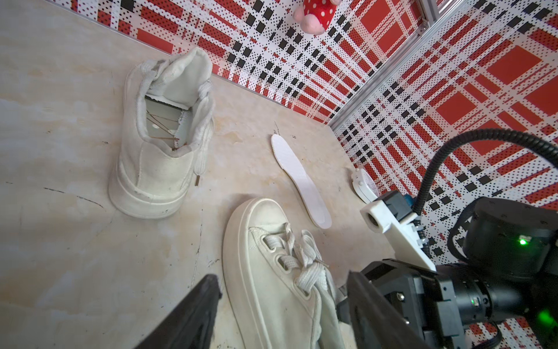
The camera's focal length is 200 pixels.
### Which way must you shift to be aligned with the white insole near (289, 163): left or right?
Right, judging by the image.

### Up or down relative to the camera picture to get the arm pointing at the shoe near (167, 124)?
The gripper should go up.

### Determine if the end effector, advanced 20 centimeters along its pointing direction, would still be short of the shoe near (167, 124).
yes

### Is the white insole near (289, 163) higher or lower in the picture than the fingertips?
The white insole near (289, 163) is higher in the picture.

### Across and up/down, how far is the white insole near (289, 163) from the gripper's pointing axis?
Move the gripper 1.9 centimeters to the right and 10.4 centimeters down.

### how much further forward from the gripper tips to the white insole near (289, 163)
36.4 centimeters ahead.

